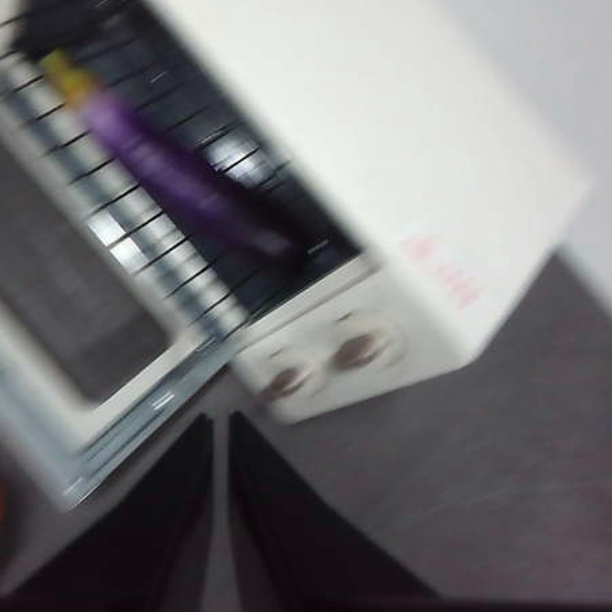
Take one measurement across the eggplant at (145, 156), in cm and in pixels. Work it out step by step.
Physical size ~ 20.5 cm
Edge pixels: (61, 94), (289, 262)
Size in the image = sqrt((289 - 61)**2 + (262 - 94)**2) = 283 px
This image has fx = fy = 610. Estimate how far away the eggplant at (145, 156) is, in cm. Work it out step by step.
Depth = focal length * physical size / size in the image = 610 * 20.5 / 283 = 44.2 cm
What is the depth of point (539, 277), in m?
0.687
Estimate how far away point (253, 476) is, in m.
0.092
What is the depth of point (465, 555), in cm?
50.3
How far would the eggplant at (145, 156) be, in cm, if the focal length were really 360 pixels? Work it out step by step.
Depth = focal length * physical size / size in the image = 360 * 20.5 / 283 = 26.1 cm
